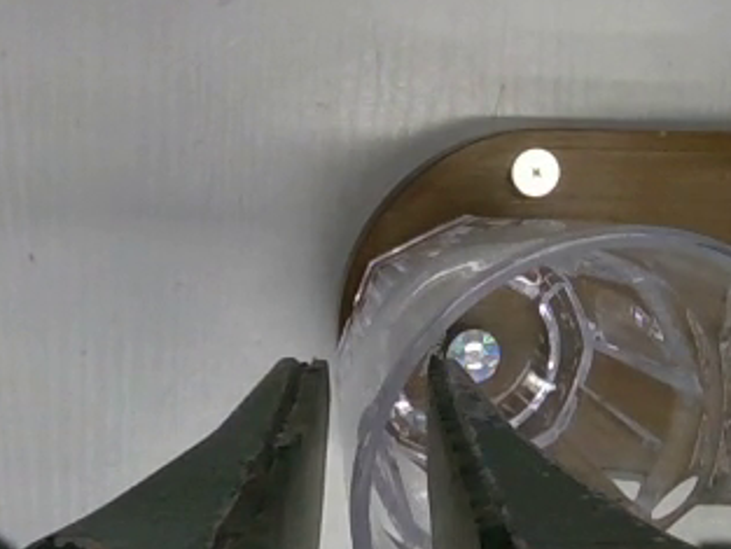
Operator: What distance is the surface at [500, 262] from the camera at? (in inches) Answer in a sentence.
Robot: The z-distance from the camera to the surface at [500, 262] is 7.4 inches.
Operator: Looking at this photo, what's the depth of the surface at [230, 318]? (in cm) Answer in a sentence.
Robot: The surface at [230, 318] sits 24.5 centimeters from the camera.
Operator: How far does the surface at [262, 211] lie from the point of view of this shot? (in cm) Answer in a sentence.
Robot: The range from the camera to the surface at [262, 211] is 24.1 centimeters.
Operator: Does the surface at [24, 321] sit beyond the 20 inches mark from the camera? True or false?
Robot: false
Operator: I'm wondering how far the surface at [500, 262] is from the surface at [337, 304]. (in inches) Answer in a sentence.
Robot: A straight line from the surface at [337, 304] to the surface at [500, 262] would be 2.8 inches long.
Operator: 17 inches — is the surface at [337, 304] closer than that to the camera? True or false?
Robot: true
